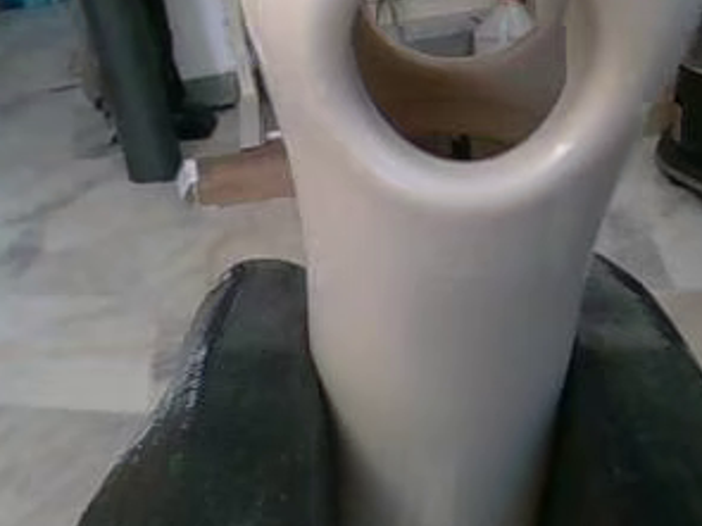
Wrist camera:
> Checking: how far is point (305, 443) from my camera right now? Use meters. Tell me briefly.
The camera sees point (305, 443) at a depth of 0.065 meters.
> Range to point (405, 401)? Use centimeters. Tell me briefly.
The distance from the camera to point (405, 401) is 7.0 centimeters.
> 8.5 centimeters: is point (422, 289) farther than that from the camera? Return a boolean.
False
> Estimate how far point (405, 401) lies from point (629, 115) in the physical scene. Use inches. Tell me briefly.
The segment joining point (629, 115) and point (405, 401) has a length of 1.0 inches.
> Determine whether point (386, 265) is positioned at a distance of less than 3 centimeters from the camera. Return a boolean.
False
